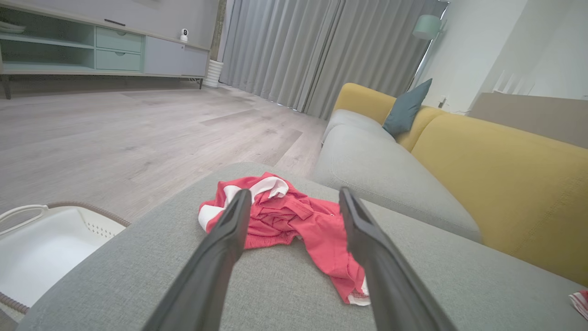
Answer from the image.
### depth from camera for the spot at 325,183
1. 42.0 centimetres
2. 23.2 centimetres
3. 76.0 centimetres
3

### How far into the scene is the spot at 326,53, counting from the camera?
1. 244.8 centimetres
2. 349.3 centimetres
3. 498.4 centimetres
2

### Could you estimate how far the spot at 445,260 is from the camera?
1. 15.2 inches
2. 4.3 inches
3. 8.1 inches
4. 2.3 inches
1

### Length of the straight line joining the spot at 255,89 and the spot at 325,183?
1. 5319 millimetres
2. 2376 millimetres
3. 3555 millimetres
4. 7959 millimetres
3

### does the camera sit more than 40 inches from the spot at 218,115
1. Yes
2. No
1

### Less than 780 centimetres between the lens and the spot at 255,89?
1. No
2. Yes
2

